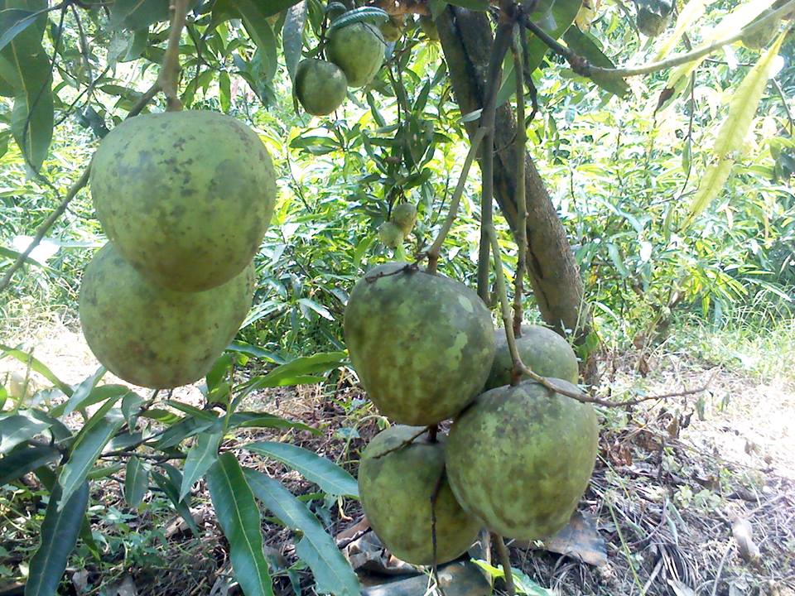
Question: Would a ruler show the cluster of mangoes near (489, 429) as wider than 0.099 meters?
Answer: yes

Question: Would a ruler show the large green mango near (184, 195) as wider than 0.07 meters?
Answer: yes

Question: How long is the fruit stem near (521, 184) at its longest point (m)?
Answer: 0.282 meters

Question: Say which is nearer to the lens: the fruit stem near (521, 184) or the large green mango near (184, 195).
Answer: the large green mango

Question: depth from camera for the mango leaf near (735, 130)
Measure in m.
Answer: 0.791 meters

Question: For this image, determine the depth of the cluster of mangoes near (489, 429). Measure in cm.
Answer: 71.9 centimeters

